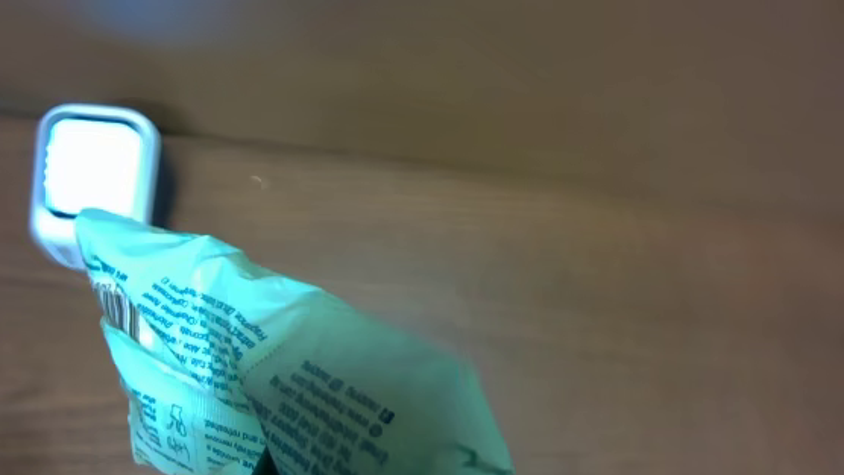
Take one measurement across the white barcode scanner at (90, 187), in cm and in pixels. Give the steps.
True size ≈ 9.8 cm
Edge pixels: (33, 181), (156, 194)
Size in the image = √((156 − 33)² + (194 − 181)²) = 124 px
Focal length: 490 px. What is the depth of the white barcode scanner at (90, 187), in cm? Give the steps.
Distance = focal length × true size ÷ size in the image = 490 × 9.8 ÷ 124 = 38.7 cm
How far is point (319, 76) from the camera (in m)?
0.371
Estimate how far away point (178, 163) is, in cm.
49.0
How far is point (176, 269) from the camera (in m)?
0.099
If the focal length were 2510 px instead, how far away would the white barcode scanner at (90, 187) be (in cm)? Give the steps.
Distance = focal length × true size ÷ size in the image = 2510 × 9.8 ÷ 124 = 198.4 cm
